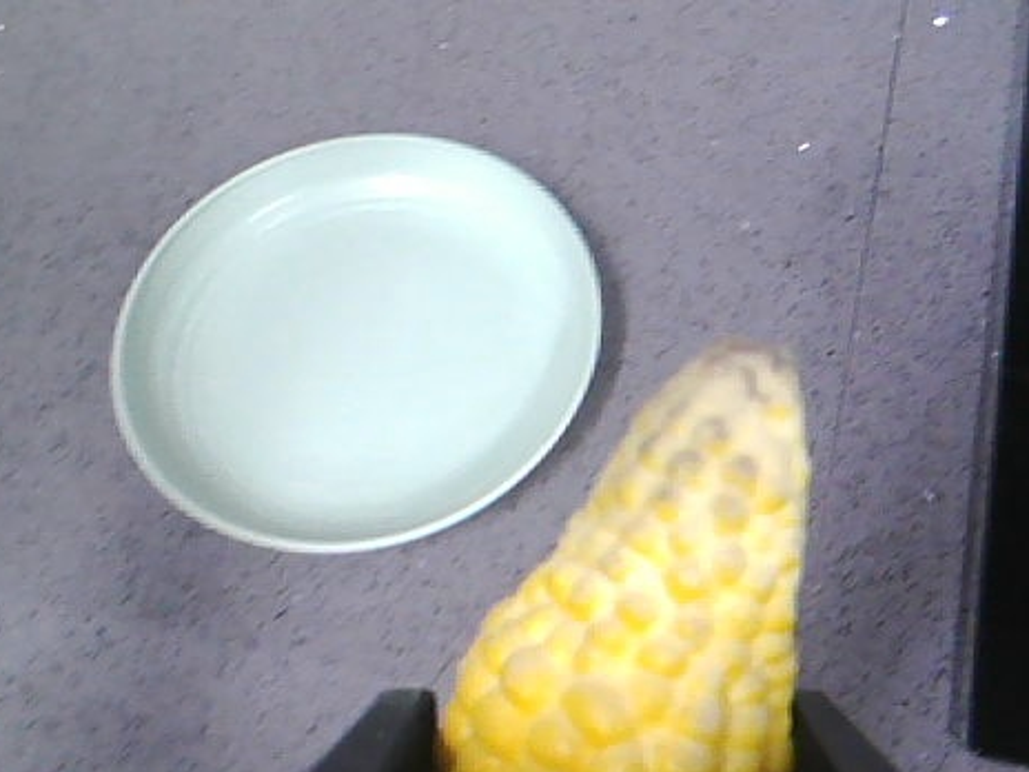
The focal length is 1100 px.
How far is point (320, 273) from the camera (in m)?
0.479
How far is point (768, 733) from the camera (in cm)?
10.7
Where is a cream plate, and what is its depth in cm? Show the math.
Location: (358, 338)
Opposite edges: (116, 343), (597, 343)
Apparent size = 597 - 116 = 481 px
True size ~ 19.4 cm
Depth = focal length * true size / apparent size = 1100 * 19.4 / 481 = 44.4 cm
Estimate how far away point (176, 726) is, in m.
0.398
